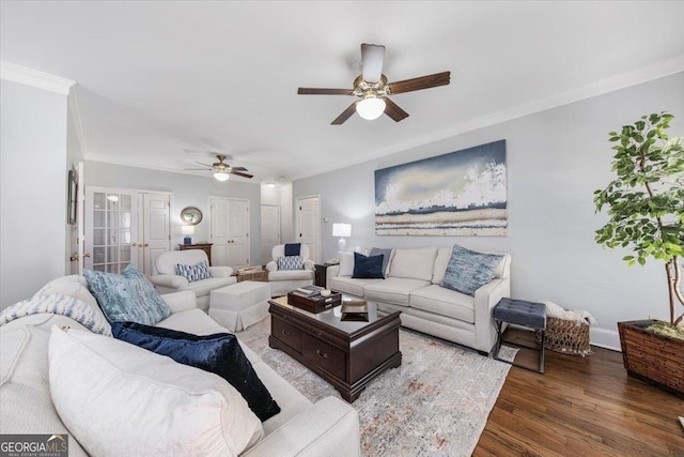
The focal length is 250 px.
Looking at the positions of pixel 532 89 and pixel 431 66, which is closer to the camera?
pixel 431 66

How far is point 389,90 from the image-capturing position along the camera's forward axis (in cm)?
201

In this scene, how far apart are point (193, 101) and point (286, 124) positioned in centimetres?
107

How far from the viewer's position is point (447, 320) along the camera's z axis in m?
2.55

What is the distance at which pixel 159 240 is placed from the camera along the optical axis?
5.20m

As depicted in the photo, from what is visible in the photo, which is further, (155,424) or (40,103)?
(40,103)

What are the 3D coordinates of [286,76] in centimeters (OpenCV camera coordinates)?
(-50, -139, 228)

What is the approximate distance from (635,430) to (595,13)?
267 cm

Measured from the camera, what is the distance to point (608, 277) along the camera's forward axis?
8.11 feet

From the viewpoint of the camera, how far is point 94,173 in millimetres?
4488

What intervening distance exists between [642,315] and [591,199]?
115 cm

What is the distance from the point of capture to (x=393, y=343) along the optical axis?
2.15m

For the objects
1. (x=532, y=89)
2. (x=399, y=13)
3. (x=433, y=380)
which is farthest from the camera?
(x=532, y=89)

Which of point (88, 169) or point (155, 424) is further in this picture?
point (88, 169)

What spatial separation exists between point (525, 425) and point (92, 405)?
7.06 feet

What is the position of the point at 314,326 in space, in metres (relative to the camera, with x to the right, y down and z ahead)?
(-0.22, 0.80, 2.03)

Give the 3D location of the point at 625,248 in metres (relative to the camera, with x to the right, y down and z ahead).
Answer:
(2.73, 0.20, 2.40)

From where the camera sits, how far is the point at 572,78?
2.40 m

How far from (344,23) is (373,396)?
2.65 metres

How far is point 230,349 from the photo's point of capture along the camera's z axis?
2.77 feet

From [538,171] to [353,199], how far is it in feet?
9.49

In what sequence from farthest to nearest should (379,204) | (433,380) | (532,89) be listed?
(379,204) > (532,89) > (433,380)

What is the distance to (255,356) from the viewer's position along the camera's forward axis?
1530mm
